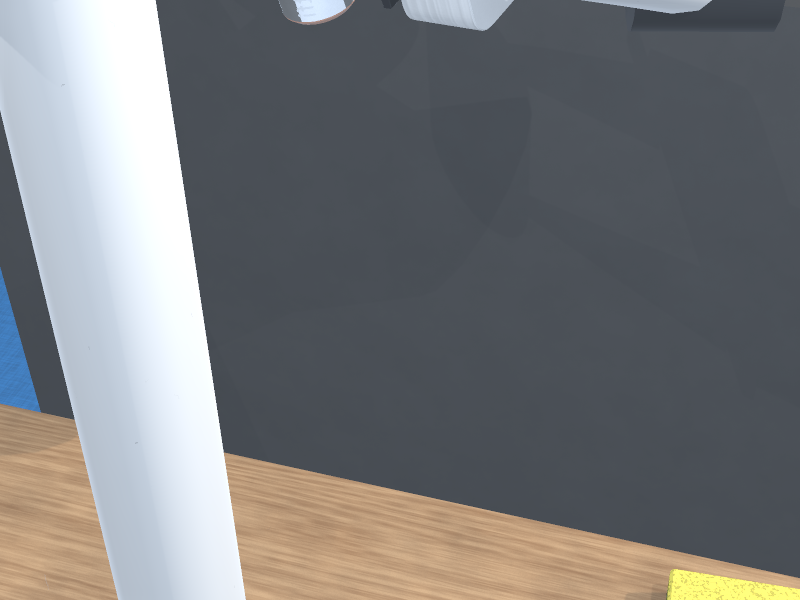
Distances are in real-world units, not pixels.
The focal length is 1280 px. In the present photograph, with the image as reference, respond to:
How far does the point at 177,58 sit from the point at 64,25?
0.704 metres

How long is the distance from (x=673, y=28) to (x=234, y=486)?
1.379 feet

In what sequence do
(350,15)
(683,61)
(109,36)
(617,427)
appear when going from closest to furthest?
(109,36) < (683,61) < (350,15) < (617,427)

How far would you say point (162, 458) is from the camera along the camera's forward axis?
47.4 cm

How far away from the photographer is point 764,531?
1177 mm

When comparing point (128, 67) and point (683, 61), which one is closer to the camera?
point (128, 67)

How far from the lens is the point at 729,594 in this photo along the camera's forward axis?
2.486 feet

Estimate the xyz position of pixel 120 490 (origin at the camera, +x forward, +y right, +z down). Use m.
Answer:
(0.483, -0.105, 0.072)

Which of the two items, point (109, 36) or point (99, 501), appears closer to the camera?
point (109, 36)

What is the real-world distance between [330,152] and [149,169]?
0.664m

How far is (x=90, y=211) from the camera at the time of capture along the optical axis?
406mm

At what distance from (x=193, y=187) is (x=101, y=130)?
754 mm

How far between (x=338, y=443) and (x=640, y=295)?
37.6cm

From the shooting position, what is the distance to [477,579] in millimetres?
802

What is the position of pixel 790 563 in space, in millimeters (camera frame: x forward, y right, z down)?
(1192, 363, 245)

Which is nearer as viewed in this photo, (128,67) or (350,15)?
(128,67)

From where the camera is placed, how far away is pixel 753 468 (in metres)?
1.134

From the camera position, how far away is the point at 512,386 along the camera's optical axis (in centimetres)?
116.4

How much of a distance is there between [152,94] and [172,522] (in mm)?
178

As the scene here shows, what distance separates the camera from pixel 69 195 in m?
0.403

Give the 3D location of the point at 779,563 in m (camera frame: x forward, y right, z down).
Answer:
(1.196, 0.354, 0.246)

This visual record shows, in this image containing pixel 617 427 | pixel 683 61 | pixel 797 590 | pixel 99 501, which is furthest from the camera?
pixel 617 427

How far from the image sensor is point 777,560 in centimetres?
119.4
